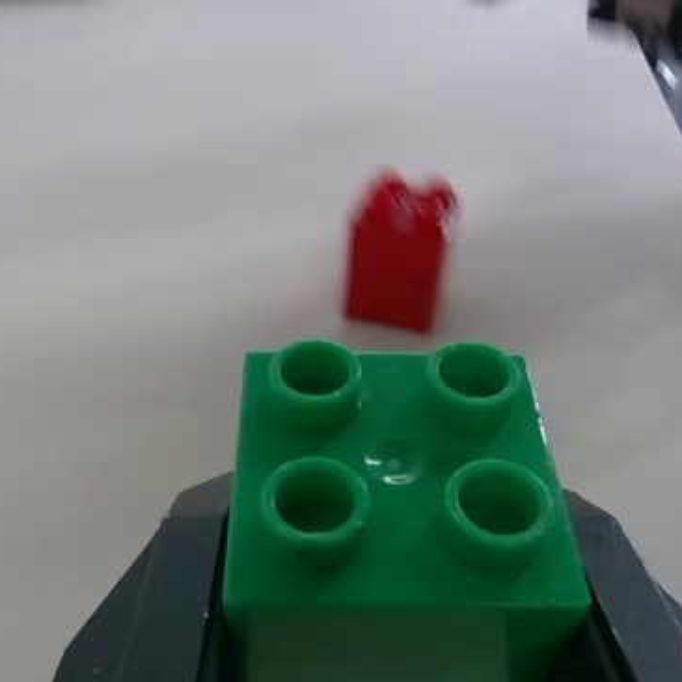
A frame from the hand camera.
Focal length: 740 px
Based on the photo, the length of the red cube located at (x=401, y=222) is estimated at 4.5 centimetres.
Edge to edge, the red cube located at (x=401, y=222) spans 3.1 centimetres.
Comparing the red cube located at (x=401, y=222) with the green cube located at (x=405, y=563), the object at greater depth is the red cube.
